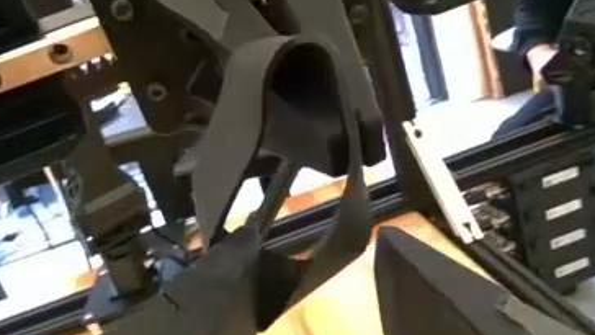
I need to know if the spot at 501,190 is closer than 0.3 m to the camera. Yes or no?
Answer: No
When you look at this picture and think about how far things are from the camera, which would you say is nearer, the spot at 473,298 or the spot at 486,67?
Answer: Out of the spot at 473,298 and the spot at 486,67, closest to the camera is the spot at 473,298.
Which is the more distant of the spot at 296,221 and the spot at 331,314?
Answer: Of the pair the spot at 296,221 and the spot at 331,314, the one farther out is the spot at 296,221.
